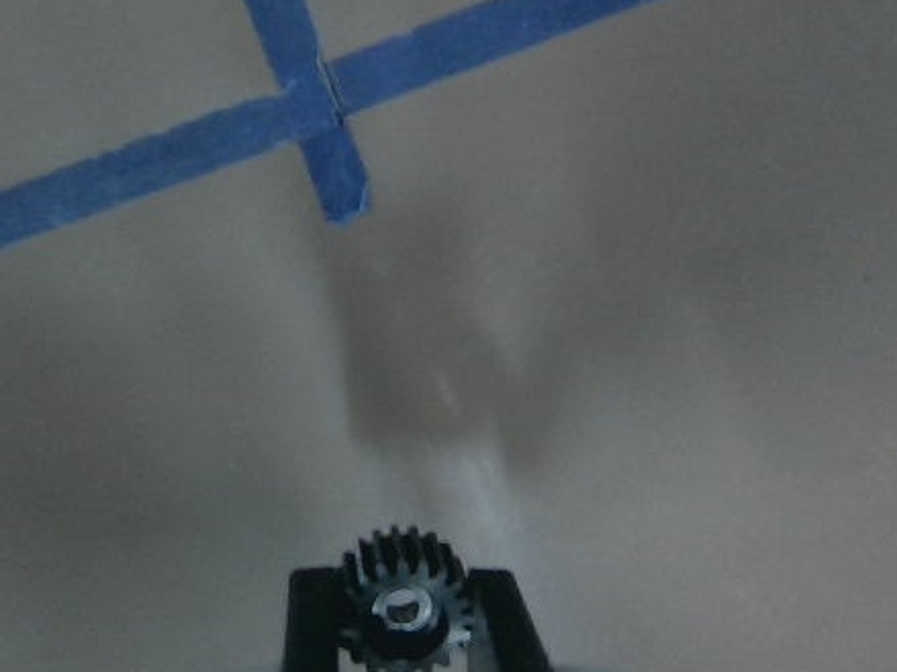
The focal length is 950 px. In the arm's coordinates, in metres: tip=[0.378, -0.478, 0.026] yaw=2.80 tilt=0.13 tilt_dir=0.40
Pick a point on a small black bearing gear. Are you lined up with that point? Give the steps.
Small black bearing gear: at (405, 583)
Where the gripper would land: (401, 630)
Error right in the picture: about 0.001 m
Error up in the picture: about 0.010 m
Picture right, in the arm's axes = (cos(yaw), sin(yaw)) = (cos(2.80), sin(2.80)) = (-0.942, 0.335)
Picture up, in the arm's axes = (-sin(yaw), cos(yaw)) = (-0.335, -0.942)
Move = error right * picture right + error up * picture up = 0.001 * (-0.942, 0.335) + 0.010 * (-0.335, -0.942) = (-0.004, -0.009) m
Goal = tip + move = (0.378, -0.478) + (-0.004, -0.009) = (0.374, -0.487) m
Distance to move = sqrt((-0.004)^2 + (-0.009)^2) = 0.010 m
Lined up (within 0.02 m)? 0.010 < 0.02, so yes
